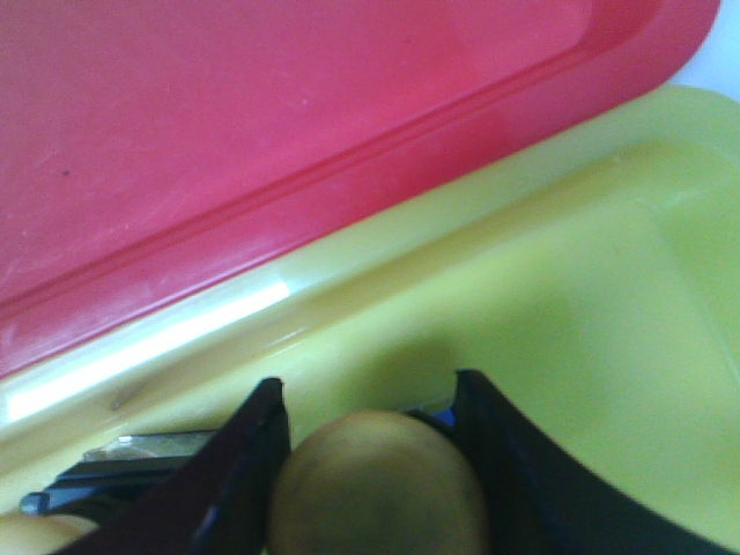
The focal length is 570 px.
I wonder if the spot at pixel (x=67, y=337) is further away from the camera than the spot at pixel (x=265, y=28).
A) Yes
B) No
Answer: B
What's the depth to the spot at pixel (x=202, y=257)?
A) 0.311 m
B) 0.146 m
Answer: B
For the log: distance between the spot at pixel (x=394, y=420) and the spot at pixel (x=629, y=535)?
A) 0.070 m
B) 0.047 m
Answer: B
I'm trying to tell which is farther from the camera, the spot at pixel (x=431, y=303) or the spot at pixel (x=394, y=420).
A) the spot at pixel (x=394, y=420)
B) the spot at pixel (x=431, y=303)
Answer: B
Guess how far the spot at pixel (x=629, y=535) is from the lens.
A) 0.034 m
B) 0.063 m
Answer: B
